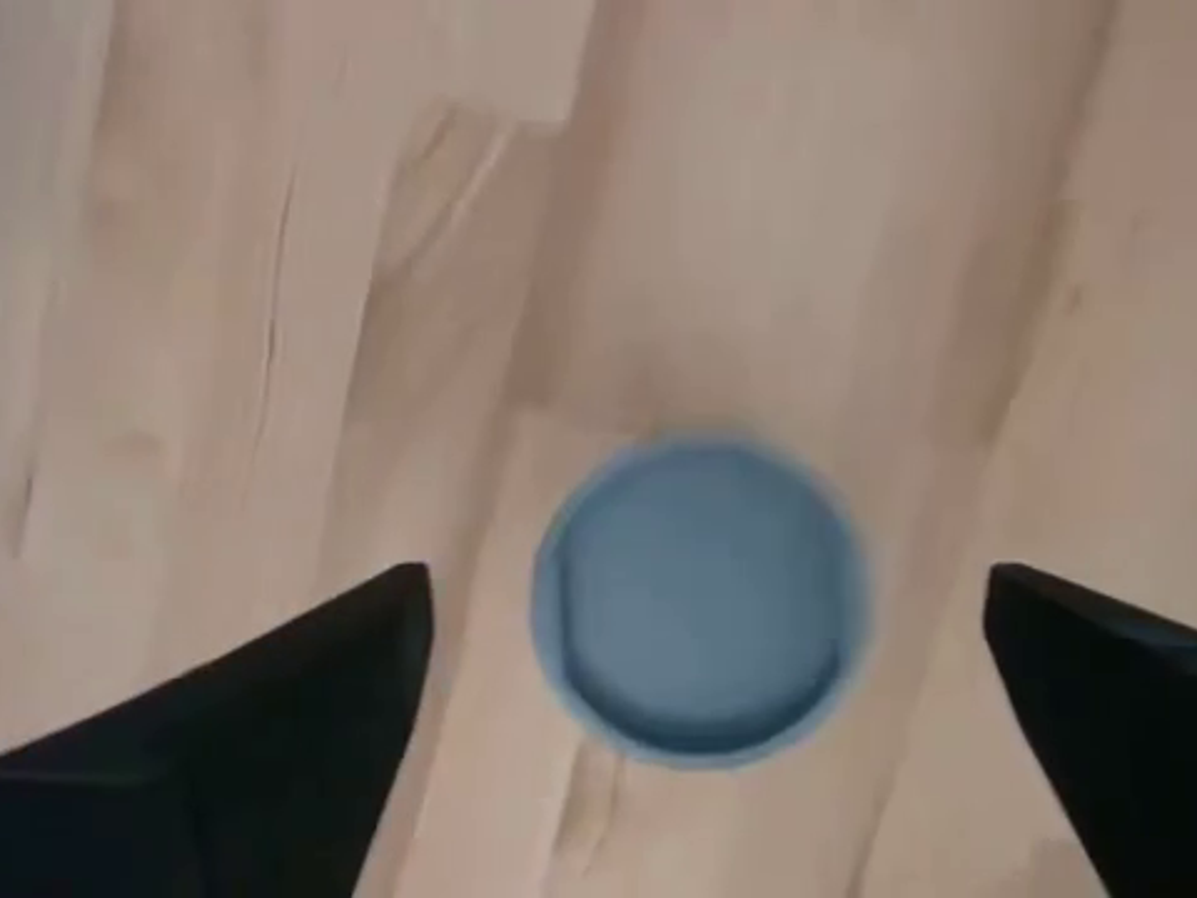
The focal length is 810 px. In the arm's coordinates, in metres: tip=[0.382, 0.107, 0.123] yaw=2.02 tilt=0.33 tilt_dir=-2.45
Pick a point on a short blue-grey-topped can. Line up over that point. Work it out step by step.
Short blue-grey-topped can: at (697, 622)
Spot straight below the gripper: (717, 540)
Gap right in the picture ≈ -0.003 m
Gap up in the picture ≈ -0.016 m
Picture right, in the arm's axes = (cos(yaw), sin(yaw)) = (cos(2.02), sin(2.02)) = (-0.434, 0.901)
Picture up, in the arm's axes = (-sin(yaw), cos(yaw)) = (-0.901, -0.434)
Move = gap right × picture right + gap up × picture up = -0.003 × (-0.434, 0.901) + (-0.016) × (-0.901, -0.434) = (0.016, 0.004) m
New position = tip + move = (0.382, 0.107) + (0.016, 0.004) = (0.398, 0.111) m
Distance to move = √(0.016² + 0.004²) = 0.016 m
Lined up before the move (within 0.02 m)? 0.016 < 0.02, so yes
